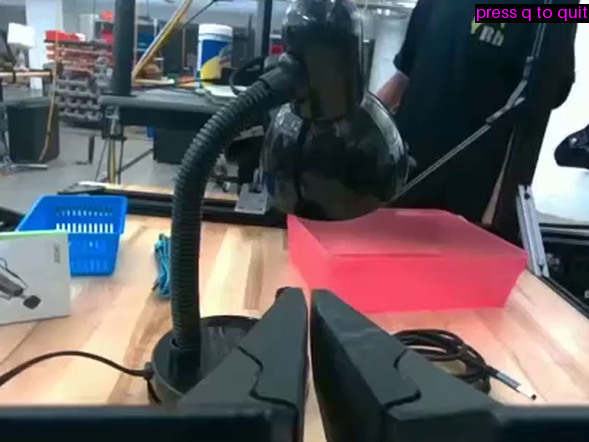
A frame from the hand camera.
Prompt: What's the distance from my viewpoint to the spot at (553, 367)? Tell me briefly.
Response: Looks like 48.4 centimeters.

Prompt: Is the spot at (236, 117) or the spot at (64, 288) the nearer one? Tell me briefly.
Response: Looks like the spot at (236, 117).

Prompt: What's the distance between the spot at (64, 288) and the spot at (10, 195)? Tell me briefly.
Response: Estimated: 243.3 centimeters.

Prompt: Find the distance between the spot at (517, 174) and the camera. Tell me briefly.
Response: About 74.6 centimeters.

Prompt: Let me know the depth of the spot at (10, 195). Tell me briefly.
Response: 246.3 centimeters, roughly.

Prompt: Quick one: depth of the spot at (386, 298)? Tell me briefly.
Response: Approximately 53.9 centimeters.

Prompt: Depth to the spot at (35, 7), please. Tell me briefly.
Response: About 393.3 centimeters from the camera.

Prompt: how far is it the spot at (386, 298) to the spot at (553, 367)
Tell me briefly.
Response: Roughly 17.8 centimeters in a straight line.

